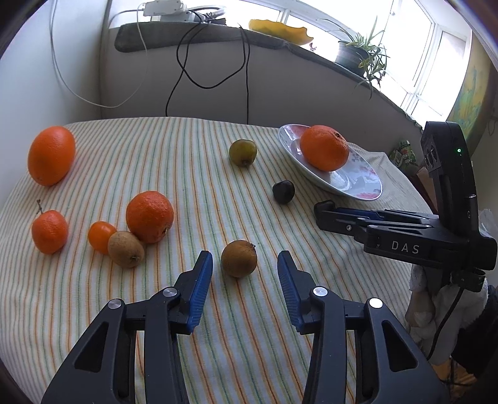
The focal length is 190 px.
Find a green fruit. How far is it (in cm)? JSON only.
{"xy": [242, 152], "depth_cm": 21.2}
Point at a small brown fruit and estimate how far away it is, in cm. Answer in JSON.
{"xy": [127, 253], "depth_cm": 10.5}
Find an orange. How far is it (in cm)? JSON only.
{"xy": [324, 148], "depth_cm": 22.5}
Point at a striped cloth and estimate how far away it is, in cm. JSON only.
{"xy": [244, 354], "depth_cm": 9.4}
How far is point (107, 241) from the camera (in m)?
0.109
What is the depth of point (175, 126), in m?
0.256
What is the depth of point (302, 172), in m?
0.242
